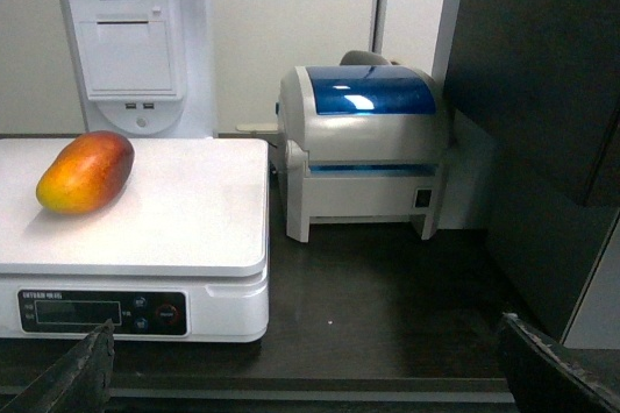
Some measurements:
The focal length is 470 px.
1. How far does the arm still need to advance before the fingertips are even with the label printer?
around 15.3 inches
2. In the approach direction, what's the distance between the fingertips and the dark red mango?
around 11.3 inches
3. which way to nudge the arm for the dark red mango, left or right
left
